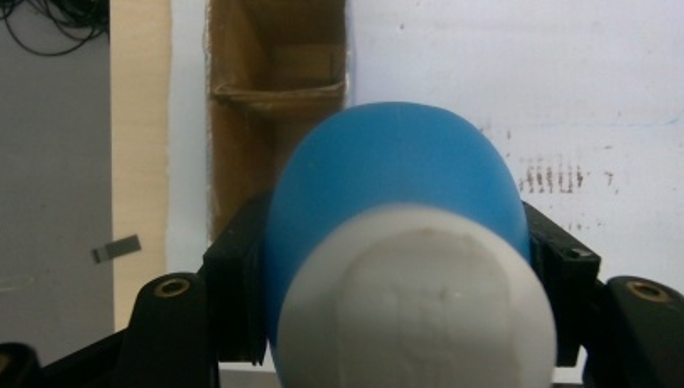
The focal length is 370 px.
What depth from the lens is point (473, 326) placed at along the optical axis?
53 millimetres

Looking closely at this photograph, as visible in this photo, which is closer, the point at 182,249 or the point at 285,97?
the point at 285,97

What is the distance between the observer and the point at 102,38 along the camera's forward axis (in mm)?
1109

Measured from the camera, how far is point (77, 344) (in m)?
1.145

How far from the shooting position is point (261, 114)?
357 millimetres

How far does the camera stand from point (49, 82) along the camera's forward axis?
112.6cm

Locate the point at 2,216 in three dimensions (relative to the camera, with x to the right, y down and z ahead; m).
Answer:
(-1.058, 0.068, 1.144)

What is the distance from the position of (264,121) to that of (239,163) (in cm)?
8.1

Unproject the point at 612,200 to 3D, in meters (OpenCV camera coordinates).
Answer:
(0.308, 0.008, 0.415)

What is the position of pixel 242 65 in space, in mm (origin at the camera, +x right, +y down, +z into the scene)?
(-90, -117, 332)

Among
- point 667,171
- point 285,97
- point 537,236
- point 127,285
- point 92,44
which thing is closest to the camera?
point 537,236

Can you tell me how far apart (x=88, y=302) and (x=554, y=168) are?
1.306 metres

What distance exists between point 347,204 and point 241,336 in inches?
1.38

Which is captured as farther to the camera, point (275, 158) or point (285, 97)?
point (275, 158)

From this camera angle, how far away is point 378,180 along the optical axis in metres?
0.072

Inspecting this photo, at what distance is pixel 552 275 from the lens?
0.077 meters

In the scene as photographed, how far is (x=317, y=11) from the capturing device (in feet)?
1.116

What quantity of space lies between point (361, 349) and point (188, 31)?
1.597 feet

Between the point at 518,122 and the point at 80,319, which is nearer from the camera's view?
the point at 518,122

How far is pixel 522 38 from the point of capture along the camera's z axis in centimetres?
41.4

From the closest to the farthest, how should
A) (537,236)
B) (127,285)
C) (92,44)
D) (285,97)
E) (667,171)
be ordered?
1. (537,236)
2. (285,97)
3. (667,171)
4. (127,285)
5. (92,44)

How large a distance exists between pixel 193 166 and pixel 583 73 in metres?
0.468

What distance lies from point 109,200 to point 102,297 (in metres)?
0.300
